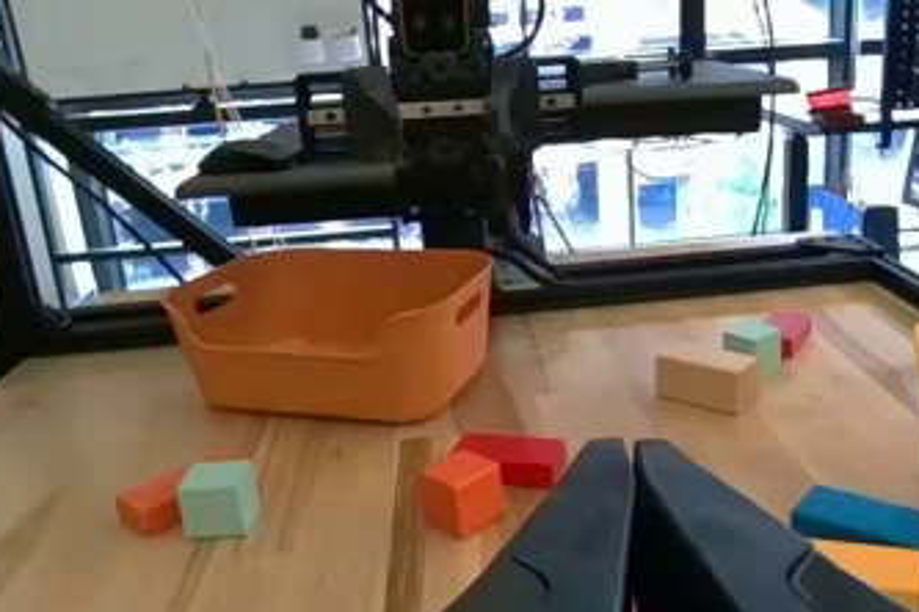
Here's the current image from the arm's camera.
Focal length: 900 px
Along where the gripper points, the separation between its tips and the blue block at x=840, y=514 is 24.1 cm.
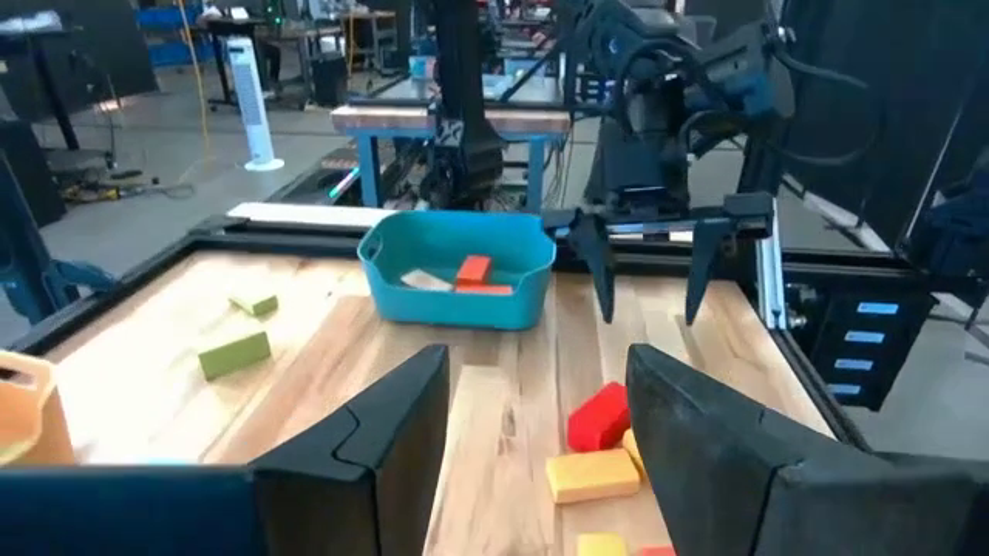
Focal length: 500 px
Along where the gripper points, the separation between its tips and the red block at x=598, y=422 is 22.1 cm.
